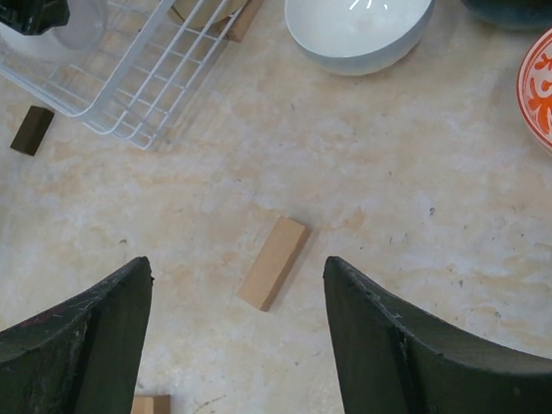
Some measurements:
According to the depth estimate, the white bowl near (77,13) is 14 inches from the camera.
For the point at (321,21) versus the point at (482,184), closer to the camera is the point at (482,184).
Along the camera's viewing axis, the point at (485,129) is 13 inches out.
